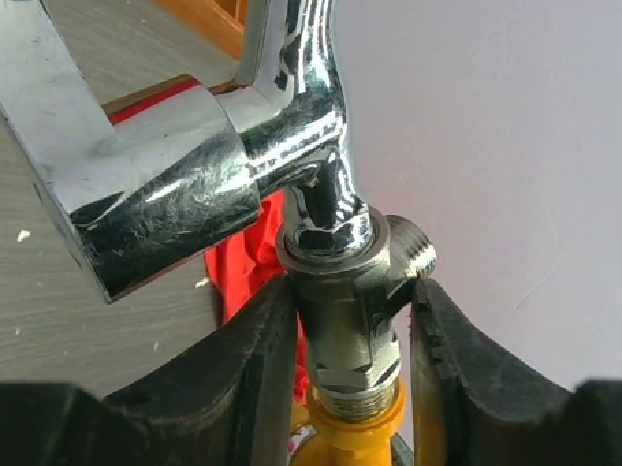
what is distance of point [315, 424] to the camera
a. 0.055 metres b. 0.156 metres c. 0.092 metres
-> b
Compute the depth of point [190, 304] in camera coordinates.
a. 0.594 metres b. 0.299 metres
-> a
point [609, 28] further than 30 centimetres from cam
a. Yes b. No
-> a
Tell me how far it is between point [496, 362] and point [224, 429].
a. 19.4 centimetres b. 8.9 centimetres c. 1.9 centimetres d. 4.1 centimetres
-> d
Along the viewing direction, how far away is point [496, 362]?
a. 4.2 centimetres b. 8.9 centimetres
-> b
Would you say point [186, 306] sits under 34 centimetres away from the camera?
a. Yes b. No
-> b
